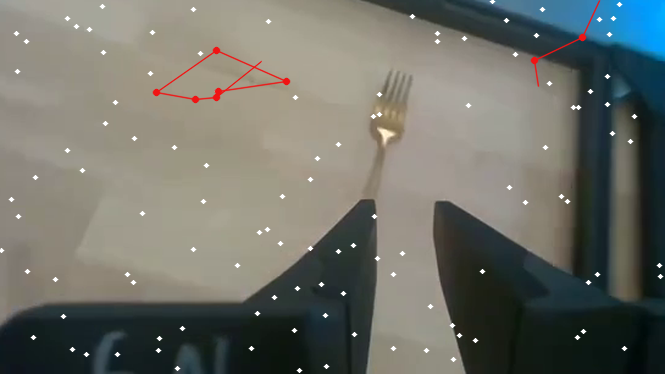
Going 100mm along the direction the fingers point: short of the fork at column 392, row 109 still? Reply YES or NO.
YES
